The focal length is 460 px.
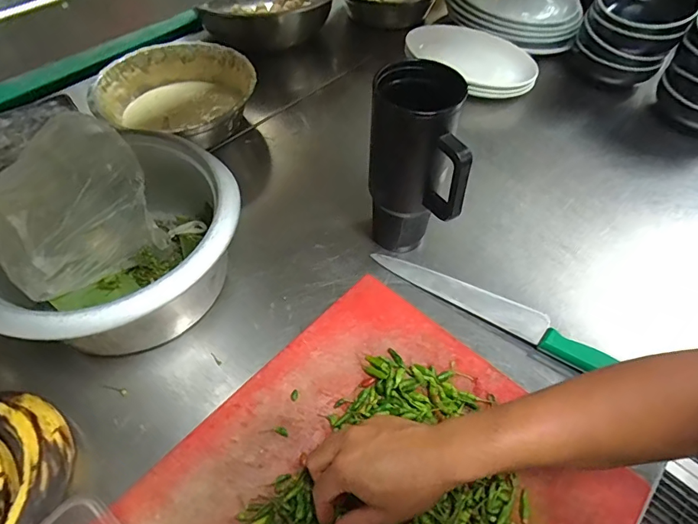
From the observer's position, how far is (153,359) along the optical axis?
1.790 feet

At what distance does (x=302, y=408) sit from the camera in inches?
19.29

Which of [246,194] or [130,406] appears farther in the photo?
[246,194]

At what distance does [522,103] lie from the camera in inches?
33.19

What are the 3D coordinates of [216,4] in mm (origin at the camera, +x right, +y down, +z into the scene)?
(-299, -581, 1036)

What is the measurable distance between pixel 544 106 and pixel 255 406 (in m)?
0.774

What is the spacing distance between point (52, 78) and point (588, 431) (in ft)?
3.501

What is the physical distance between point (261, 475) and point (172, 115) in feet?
2.046

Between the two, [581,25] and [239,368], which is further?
[581,25]

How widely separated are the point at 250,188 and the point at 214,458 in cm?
56.5

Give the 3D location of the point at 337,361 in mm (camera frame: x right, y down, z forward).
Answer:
(-13, 114, 525)

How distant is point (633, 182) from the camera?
0.730 m

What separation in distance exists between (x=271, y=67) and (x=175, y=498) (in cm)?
86.7

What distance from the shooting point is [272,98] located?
104.2 centimetres

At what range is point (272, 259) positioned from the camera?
63.6cm

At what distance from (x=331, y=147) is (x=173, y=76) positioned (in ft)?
1.077

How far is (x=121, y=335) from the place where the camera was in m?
0.500

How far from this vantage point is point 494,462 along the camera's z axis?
351 mm

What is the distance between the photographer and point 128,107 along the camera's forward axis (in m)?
0.801

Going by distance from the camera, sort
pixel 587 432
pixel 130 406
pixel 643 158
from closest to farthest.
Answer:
pixel 587 432 < pixel 130 406 < pixel 643 158

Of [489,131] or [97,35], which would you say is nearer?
[489,131]

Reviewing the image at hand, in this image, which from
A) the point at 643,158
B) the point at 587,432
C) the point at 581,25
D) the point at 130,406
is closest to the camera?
the point at 587,432

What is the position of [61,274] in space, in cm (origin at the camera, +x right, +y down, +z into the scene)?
(-32.6, 1.4, 52.5)
